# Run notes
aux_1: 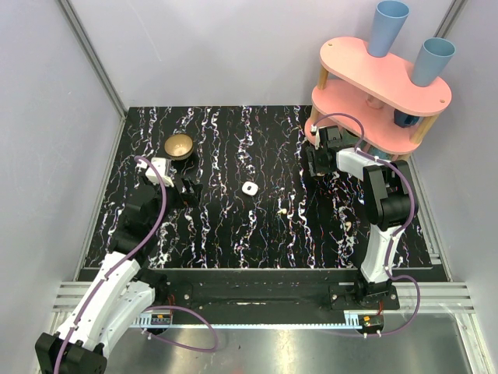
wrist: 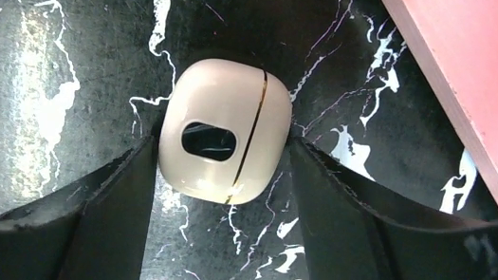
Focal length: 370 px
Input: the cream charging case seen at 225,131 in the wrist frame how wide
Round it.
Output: Just about 4 centimetres.
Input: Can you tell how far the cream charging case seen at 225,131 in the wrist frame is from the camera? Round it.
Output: Maybe 13 centimetres.
